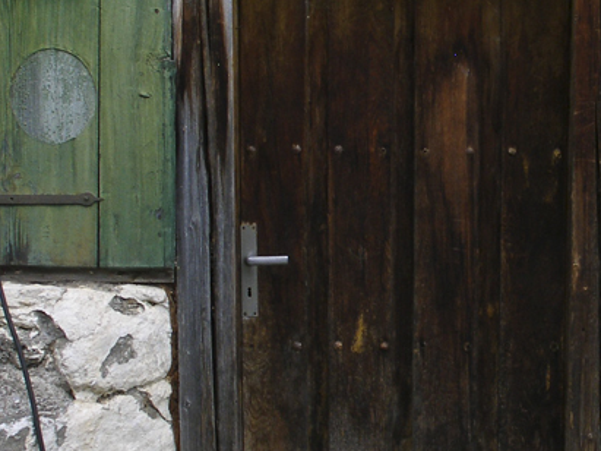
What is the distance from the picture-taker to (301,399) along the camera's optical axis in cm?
353

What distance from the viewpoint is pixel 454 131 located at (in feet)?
11.1

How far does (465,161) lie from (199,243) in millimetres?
896

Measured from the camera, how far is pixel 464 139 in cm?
337

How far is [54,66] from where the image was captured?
3.41m

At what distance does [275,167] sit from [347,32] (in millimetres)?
502

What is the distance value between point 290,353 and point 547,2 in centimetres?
144

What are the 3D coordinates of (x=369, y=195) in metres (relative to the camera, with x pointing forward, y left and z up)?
(3.44, -0.23, 0.10)

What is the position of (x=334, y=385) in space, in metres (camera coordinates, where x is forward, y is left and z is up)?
(3.51, -0.12, -0.54)

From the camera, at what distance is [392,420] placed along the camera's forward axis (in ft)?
11.5

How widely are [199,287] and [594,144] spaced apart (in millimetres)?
1331

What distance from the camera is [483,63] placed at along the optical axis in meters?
3.35

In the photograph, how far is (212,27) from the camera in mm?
3303

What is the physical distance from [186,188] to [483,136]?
970 mm

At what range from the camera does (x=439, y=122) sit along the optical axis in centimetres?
338

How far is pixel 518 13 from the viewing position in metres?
3.32

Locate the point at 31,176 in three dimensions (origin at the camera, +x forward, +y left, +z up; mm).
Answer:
(3450, 850, 159)

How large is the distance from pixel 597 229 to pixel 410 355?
75 centimetres
